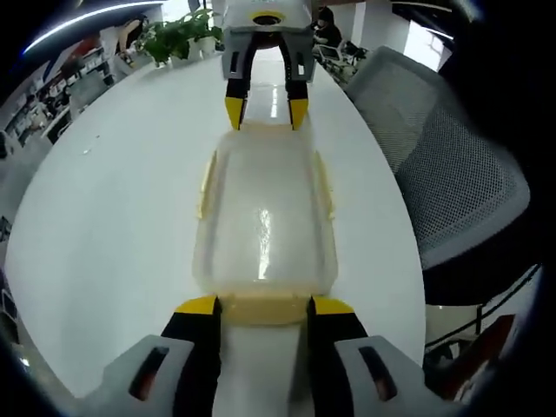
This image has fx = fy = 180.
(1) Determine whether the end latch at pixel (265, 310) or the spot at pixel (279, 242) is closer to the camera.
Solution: end latch at pixel (265, 310)
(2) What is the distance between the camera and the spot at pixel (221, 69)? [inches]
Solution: 17.2
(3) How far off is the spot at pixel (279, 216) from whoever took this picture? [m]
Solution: 0.146
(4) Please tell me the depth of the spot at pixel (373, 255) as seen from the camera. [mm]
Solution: 149
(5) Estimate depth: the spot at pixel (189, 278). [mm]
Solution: 135
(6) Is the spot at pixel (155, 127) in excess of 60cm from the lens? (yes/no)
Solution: No
